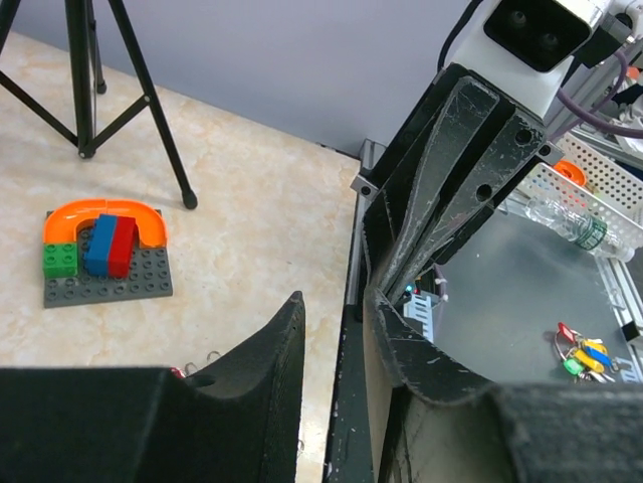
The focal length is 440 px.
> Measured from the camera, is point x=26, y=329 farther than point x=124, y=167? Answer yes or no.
no
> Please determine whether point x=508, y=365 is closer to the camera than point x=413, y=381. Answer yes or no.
no
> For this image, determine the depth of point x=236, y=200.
approx. 25.4 inches
